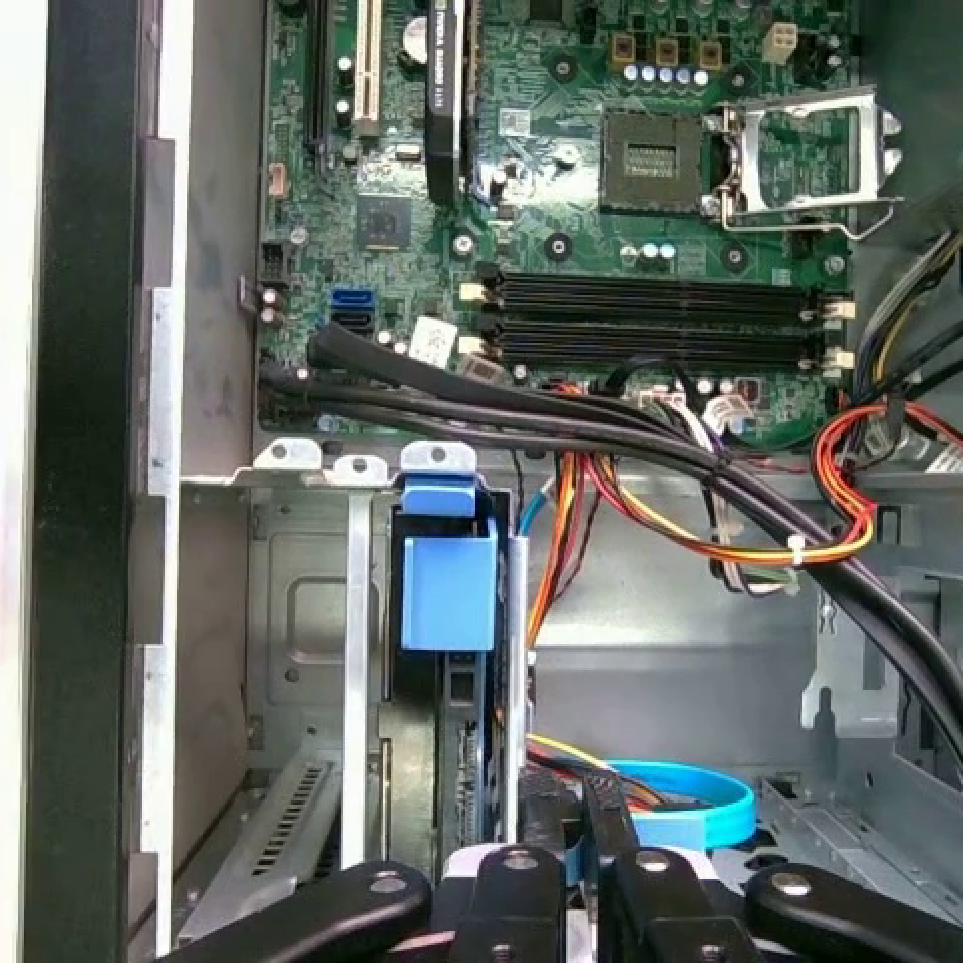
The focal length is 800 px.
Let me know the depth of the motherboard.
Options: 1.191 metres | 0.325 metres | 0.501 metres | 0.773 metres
0.325 metres
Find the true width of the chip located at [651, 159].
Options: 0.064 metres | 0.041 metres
0.041 metres
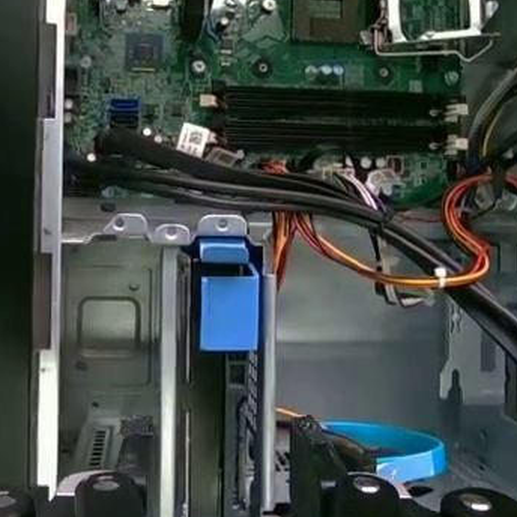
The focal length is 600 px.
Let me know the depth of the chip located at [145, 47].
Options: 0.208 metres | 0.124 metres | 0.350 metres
0.350 metres
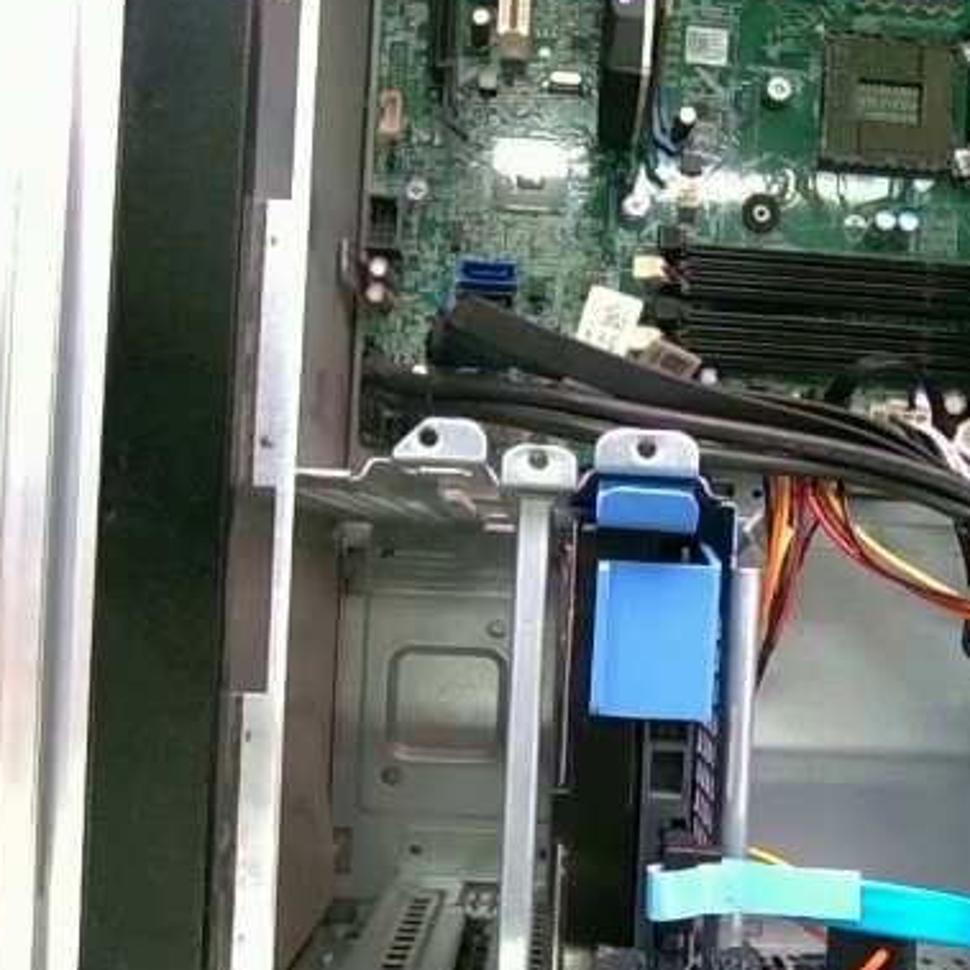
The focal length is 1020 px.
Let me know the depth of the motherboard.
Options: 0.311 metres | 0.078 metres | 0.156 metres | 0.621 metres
0.311 metres
